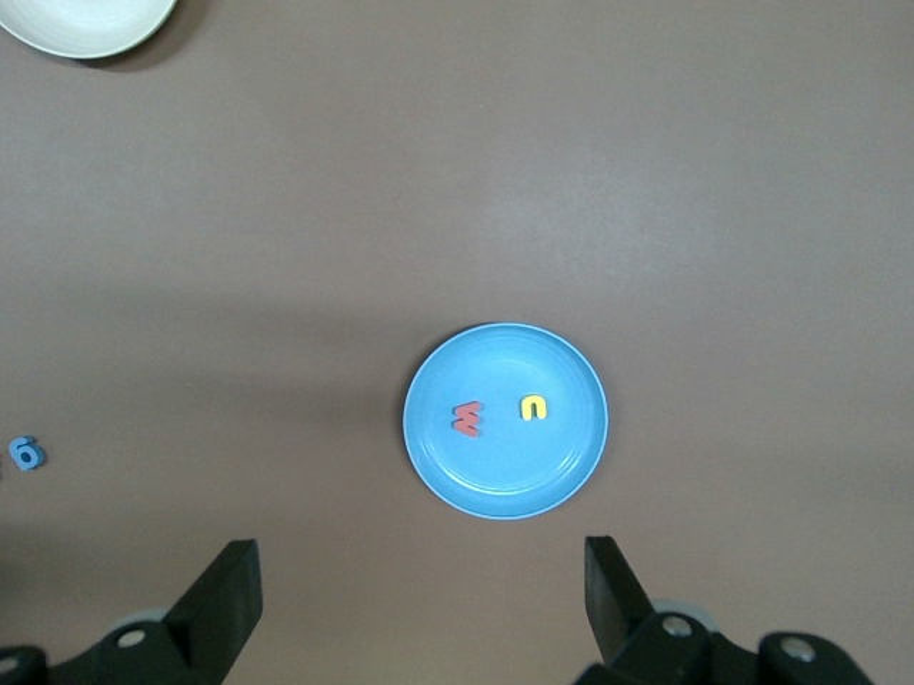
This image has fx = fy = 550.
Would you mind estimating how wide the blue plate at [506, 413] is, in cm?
19.7 centimeters.
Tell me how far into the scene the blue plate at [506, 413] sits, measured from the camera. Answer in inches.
21.7 inches.
